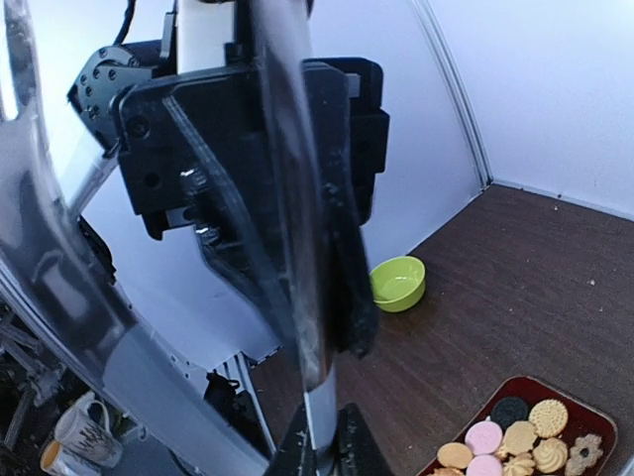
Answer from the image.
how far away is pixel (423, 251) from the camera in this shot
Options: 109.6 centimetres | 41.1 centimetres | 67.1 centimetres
67.1 centimetres

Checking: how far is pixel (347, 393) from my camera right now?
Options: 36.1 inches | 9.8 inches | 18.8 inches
18.8 inches

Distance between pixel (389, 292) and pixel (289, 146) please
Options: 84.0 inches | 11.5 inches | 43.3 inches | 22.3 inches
22.3 inches

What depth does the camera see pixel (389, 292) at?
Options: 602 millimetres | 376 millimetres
602 millimetres

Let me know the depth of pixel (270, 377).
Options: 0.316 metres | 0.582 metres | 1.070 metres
0.582 metres

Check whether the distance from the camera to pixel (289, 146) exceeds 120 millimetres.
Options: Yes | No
No

